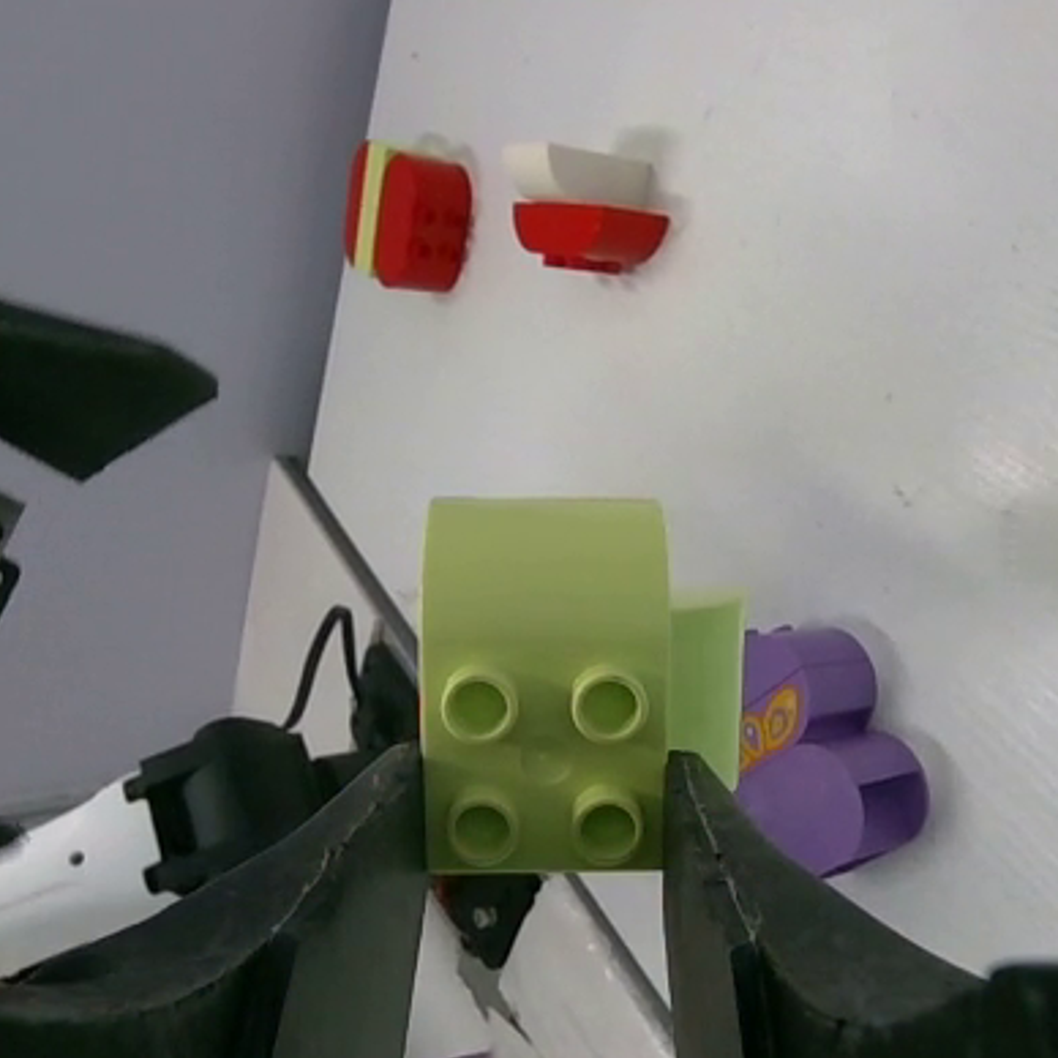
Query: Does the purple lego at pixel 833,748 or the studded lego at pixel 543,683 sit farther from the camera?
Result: the purple lego
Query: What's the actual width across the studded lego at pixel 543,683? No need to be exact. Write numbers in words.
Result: thirty-one millimetres
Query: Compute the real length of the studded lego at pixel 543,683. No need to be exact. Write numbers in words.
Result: forty-eight millimetres
